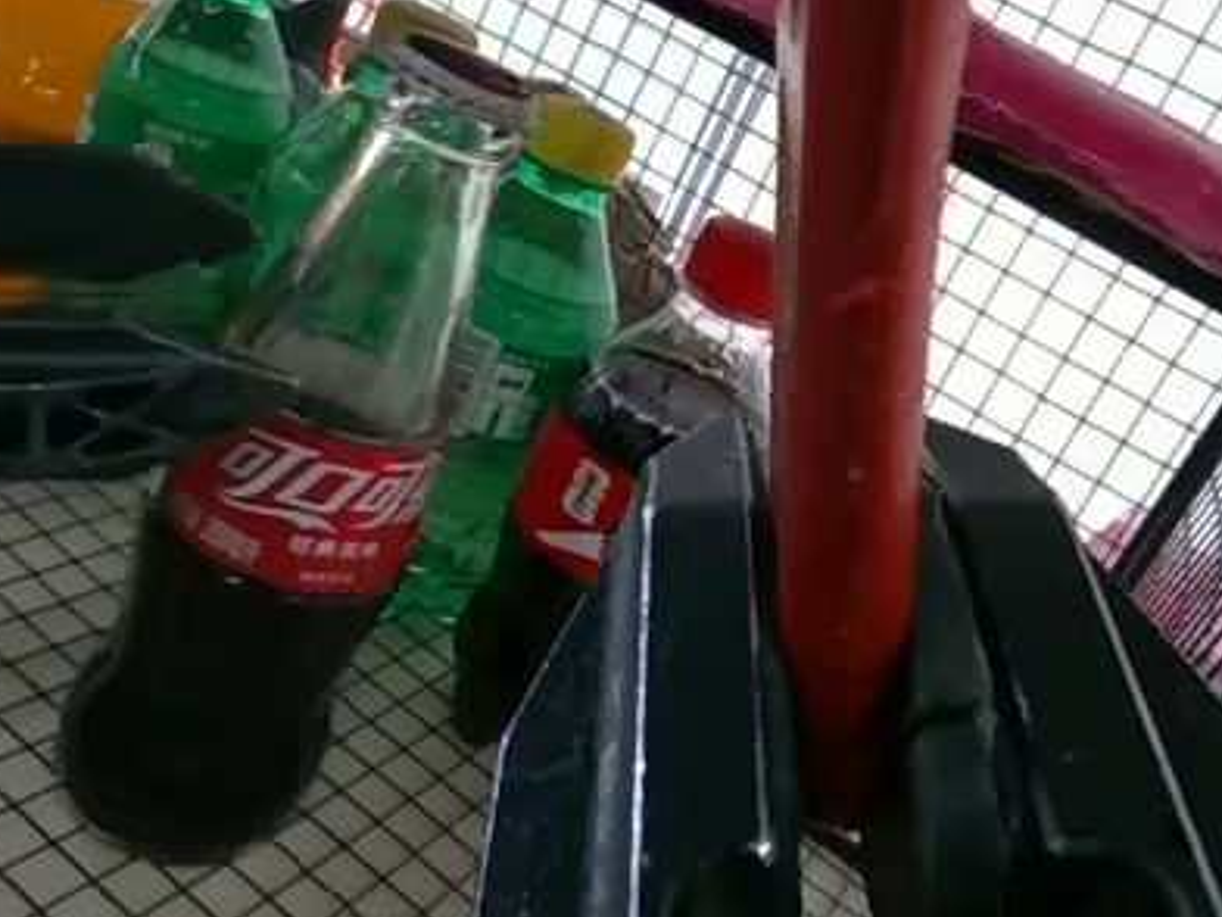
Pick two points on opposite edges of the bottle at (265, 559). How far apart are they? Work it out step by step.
True size ≈ 17.1 cm
Opposite edges: (142, 852), (458, 102)
Size in pixels = √((458 − 142)² + (852 − 102)²) = 814 px
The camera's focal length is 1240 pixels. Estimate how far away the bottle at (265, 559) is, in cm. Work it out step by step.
Depth = focal length × true size ÷ size in pixels = 1240 × 17.1 ÷ 814 = 26.0 cm
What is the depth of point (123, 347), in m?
0.206
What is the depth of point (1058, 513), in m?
0.075
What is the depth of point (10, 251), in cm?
25.0
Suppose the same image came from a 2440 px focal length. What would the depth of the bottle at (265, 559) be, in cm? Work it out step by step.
Depth = focal length × true size ÷ size in pixels = 2440 × 17.1 ÷ 814 = 51.3 cm
